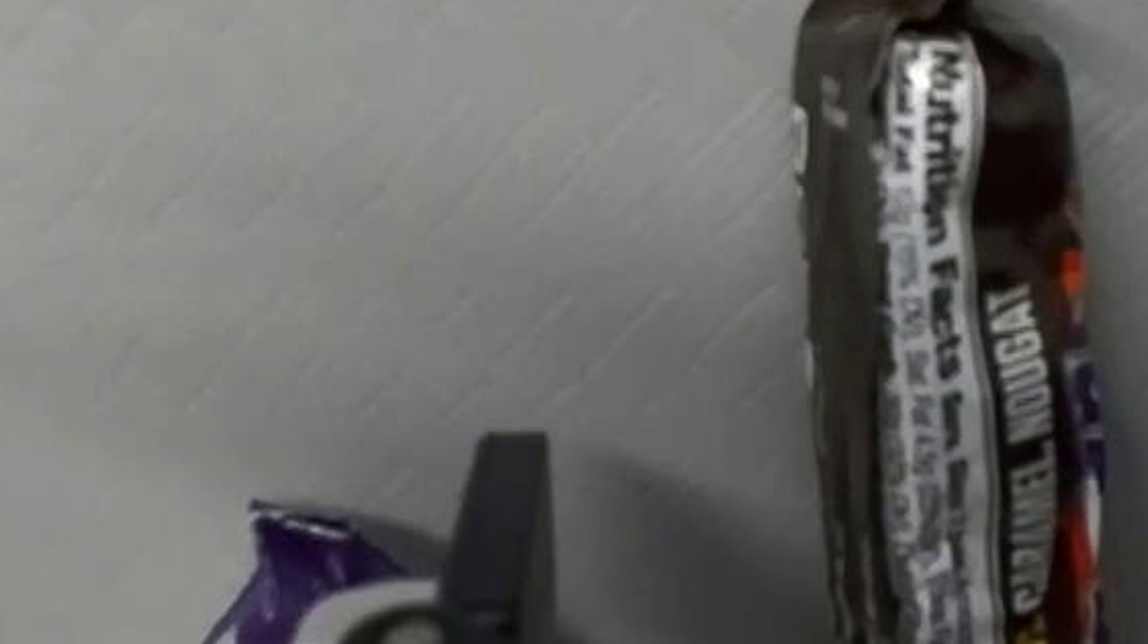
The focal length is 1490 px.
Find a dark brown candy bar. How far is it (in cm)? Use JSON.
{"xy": [936, 156], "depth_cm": 13.9}
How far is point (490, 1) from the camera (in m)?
0.168
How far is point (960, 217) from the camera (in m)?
0.142
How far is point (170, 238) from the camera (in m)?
0.178
